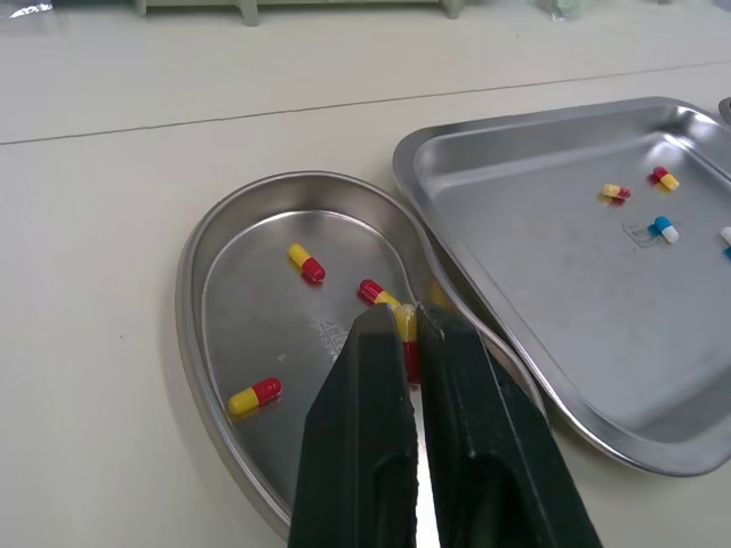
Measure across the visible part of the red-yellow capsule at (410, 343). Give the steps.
Actual size ≈ 1.8 cm
Edge pixels: (403, 305), (418, 383)
Apparent size = √((418 - 403)² + (383 - 305)²) = 79 px
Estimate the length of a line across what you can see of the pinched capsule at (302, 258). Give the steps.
Actual size ≈ 2.2 cm
Edge pixels: (290, 246), (322, 280)
Apparent size = √((322 - 290)² + (280 - 246)²) = 47 px
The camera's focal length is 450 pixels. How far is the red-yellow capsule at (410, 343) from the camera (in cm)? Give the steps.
Depth = focal length × actual size / apparent size = 450 × 1.8 / 79 = 10.3 cm
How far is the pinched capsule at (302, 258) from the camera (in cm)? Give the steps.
Depth = focal length × actual size / apparent size = 450 × 2.2 / 47 = 21.1 cm
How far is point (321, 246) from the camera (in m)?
0.211
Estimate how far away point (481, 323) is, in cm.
18.0
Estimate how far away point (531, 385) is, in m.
0.171
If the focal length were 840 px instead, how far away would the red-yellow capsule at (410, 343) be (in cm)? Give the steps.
Depth = focal length × actual size / apparent size = 840 × 1.8 / 79 = 19.1 cm
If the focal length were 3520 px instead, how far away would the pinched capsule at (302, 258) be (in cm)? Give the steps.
Depth = focal length × actual size / apparent size = 3520 × 2.2 / 47 = 164.8 cm
